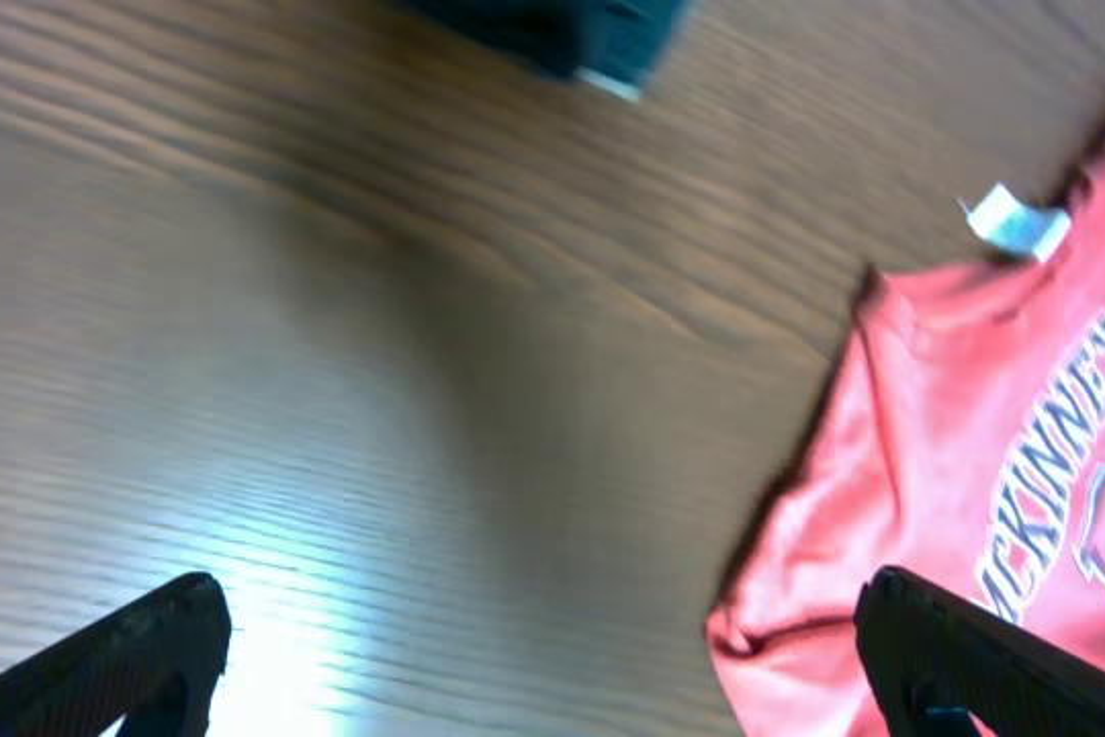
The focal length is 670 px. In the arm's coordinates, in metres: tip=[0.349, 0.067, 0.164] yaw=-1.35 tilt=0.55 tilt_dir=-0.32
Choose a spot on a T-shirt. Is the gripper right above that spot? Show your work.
T-shirt: at (997, 469)
Going straight down, the gripper lands at: (408, 456)
Offset right in the picture ≈ 0.304 m
Offset up in the picture ≈ -0.015 m
Picture right, in the arm's axes = (cos(yaw), sin(yaw)) = (cos(-1.35), sin(-1.35)) = (0.219, -0.976)
Picture up, in the arm's axes = (-sin(yaw), cos(yaw)) = (0.976, 0.219)
Move = offset right × picture right + offset up × picture up = 0.304 × (0.219, -0.976) + (-0.015) × (0.976, 0.219) = (0.052, -0.300) m
Target = tip + move = (0.349, 0.067) + (0.052, -0.300) = (0.401, -0.233) m
Length of the move = √(0.052² + (-0.300)²) = 0.304 m
Lined up (within 0.02 m)? 0.304 ≥ 0.02, so no
